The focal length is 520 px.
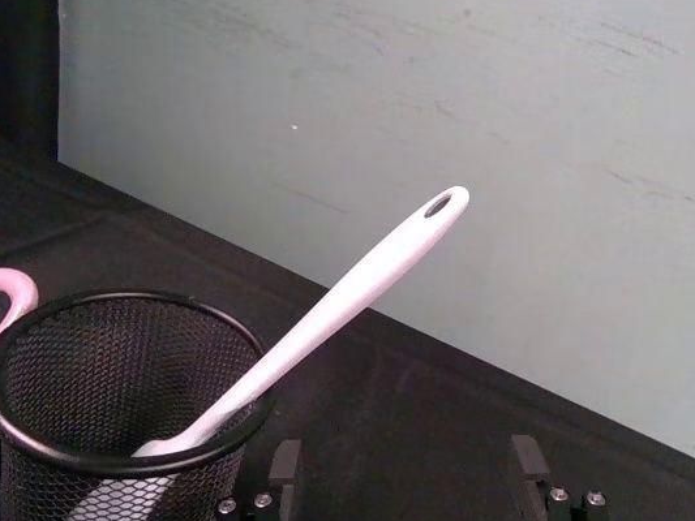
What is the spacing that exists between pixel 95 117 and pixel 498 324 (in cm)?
70.8

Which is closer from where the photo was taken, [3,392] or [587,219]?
[3,392]

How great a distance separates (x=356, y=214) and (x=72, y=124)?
1.650 ft

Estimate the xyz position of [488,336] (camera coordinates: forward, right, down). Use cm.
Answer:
(74.2, 20.7, 11.2)

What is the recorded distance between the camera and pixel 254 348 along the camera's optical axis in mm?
208

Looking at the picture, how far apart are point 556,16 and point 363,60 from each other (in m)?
0.236

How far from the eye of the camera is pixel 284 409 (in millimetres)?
321

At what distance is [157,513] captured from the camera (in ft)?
0.515

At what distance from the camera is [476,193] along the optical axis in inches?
26.41

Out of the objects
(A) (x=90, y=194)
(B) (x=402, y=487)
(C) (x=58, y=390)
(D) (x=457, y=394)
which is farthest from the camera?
(A) (x=90, y=194)

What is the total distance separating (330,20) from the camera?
0.660 meters

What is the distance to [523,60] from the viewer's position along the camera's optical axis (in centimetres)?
59.5

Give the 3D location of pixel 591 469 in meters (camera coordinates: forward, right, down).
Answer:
(0.341, 0.167, 0.144)

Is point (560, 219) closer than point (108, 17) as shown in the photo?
Yes

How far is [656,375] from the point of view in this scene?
67.4cm

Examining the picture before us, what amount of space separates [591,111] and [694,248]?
0.687 feet

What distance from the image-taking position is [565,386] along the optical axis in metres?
0.731

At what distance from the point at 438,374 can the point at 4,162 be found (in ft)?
1.420

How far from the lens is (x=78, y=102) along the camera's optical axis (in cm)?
84.1

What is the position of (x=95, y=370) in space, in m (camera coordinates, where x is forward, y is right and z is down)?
(0.214, -0.103, 0.045)

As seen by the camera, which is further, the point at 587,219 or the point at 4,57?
the point at 4,57

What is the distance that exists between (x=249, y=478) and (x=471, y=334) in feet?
1.736

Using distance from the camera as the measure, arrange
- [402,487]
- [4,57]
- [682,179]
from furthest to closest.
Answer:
1. [4,57]
2. [682,179]
3. [402,487]
